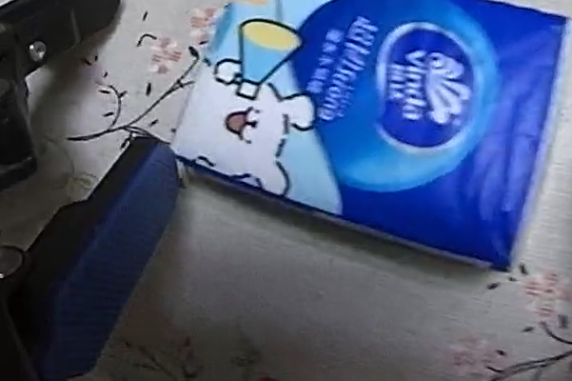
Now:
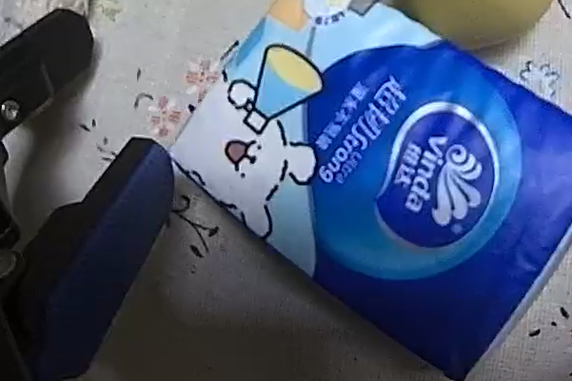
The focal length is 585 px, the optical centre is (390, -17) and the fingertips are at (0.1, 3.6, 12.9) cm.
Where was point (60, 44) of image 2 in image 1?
out of view
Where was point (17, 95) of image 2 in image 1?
[45, 37]
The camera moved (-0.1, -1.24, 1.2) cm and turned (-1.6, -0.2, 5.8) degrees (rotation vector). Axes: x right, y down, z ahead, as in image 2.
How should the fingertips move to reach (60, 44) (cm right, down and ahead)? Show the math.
In image 1: out of view, so can't triangulate
Depth by eye ≈ 13.1 cm
Right of the camera ≈ -8.4 cm
Down from the camera ≈ 1.5 cm
Offset = (right, down, depth) - fingertips = (-8.4, 1.5, 13.1) - (0.1, 3.6, 12.9) = (-8.5, -2.1, 0.2) cm
Is that point where the fingertips would close? no
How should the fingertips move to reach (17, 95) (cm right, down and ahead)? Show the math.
In image 1: (45, 37)
Lens distortion: too large to triangulate
Depth by eye ≈ 11.4 cm
Right of the camera ≈ -8.6 cm
Down from the camera ≈ 2.6 cm
Offset = (right, down, depth) - fingertips = (-8.6, 2.6, 11.4) - (0.1, 3.6, 12.9) = (-8.7, -1.0, -1.5) cm
Is that point where the fingertips would close? no
